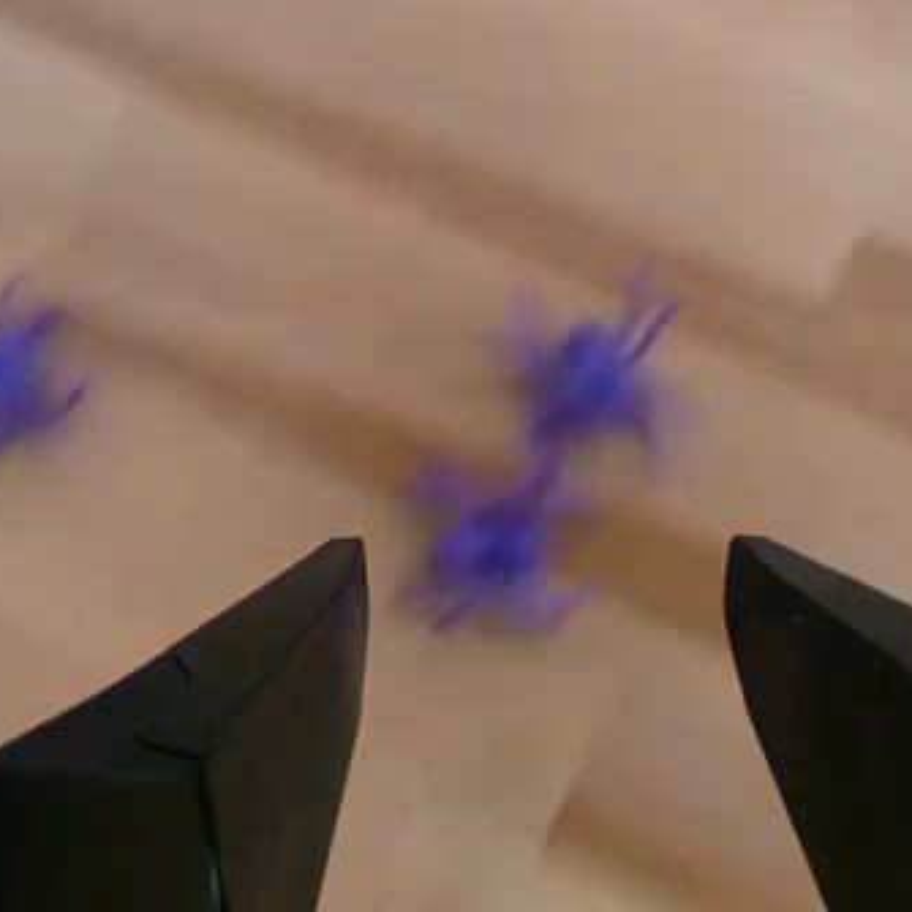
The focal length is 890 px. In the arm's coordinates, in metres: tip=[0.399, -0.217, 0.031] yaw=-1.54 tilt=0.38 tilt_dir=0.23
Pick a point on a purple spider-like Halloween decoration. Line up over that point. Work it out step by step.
Purple spider-like Halloween decoration: pixel (589, 393)
Where the gripper would land: (559, 536)
Offset right in the image ≈ 0.005 m
Offset up in the image ≈ 0.023 m
Image right, in the arm's axes = (cos(yaw), sin(yaw)) = (cos(-1.54), sin(-1.54)) = (0.031, -1.000)
Image up, in the arm's axes = (-sin(yaw), cos(yaw)) = (1.000, 0.031)
Move = offset right × image right + offset up × image up = 0.005 × (0.031, -1.000) + 0.023 × (1.000, 0.031) = (0.023, -0.004) m
Goal = tip + move = (0.399, -0.217) + (0.023, -0.004) = (0.422, -0.221) m
Distance to move = √(0.023² + (-0.004)²) = 0.023 m
Lined up before the move (within 0.02 m)? 0.023 ≥ 0.02, so no
